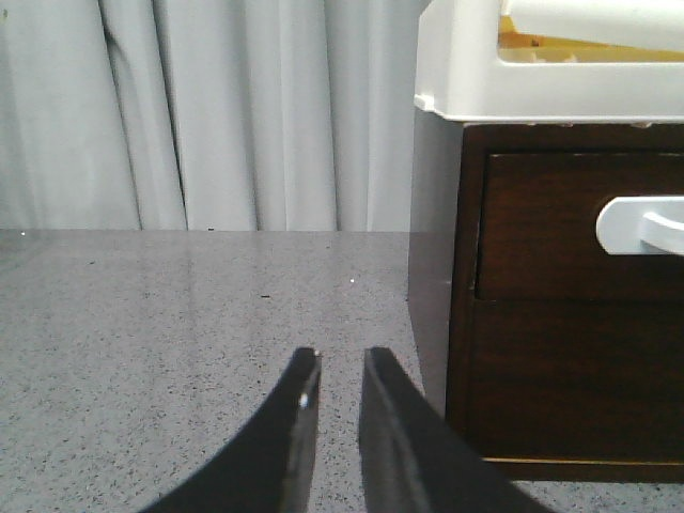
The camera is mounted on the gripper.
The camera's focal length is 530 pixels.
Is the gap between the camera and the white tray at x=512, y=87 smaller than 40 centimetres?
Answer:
Yes.
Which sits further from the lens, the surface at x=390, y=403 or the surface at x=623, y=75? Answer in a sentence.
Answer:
It would be the surface at x=623, y=75.
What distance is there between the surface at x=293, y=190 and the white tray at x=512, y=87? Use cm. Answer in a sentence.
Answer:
It comes to 58.9 centimetres.
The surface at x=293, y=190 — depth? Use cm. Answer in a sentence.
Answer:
Its depth is about 82.0 centimetres.
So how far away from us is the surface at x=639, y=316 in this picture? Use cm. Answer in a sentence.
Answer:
The depth is 28.8 centimetres.
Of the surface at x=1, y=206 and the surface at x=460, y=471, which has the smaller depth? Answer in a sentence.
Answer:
I'd say the surface at x=460, y=471.
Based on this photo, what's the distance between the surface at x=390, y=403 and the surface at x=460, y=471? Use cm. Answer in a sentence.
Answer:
That's roughly 2.0 centimetres.
